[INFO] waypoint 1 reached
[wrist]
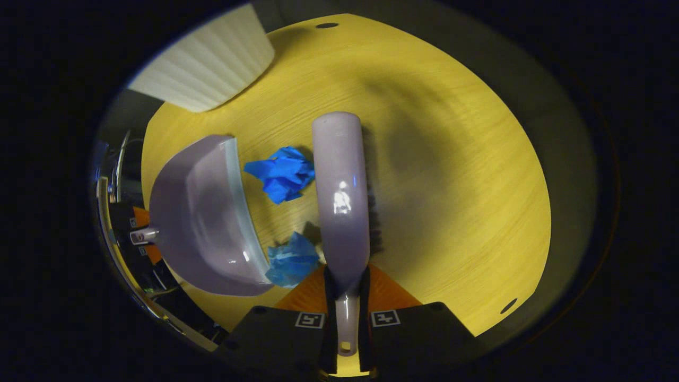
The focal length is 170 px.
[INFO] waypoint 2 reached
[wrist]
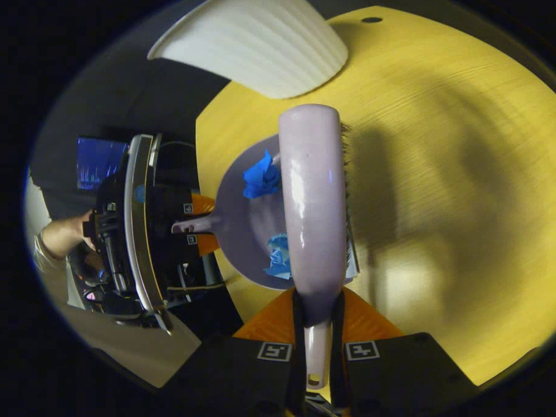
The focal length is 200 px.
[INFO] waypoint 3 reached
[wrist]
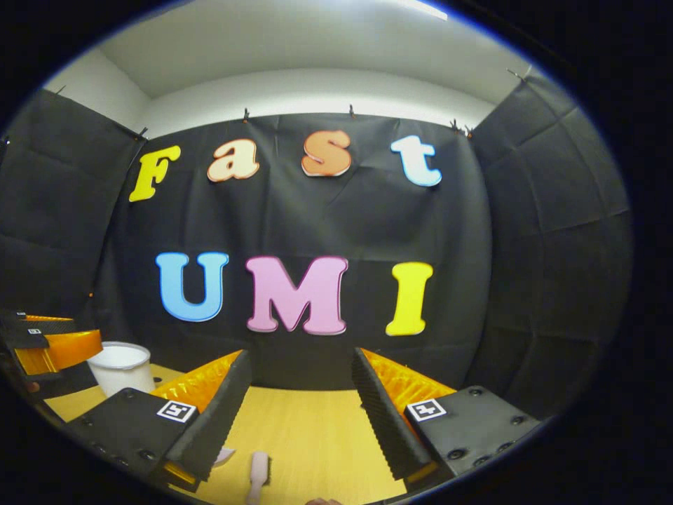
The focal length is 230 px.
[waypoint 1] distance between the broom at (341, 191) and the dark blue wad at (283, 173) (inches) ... 2.5
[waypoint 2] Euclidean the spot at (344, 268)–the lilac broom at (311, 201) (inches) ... 2.0
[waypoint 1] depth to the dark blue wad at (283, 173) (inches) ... 5.3
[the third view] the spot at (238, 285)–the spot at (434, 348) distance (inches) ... 28.3
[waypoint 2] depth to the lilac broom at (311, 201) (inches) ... 3.9
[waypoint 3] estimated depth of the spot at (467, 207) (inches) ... 29.2
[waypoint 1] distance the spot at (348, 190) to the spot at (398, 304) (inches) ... 3.2
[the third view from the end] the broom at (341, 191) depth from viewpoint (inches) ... 3.9
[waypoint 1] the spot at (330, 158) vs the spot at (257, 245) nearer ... spot at (330, 158)
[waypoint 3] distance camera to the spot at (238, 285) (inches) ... 26.0
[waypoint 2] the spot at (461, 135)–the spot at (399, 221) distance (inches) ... 5.2
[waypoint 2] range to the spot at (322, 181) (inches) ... 3.8
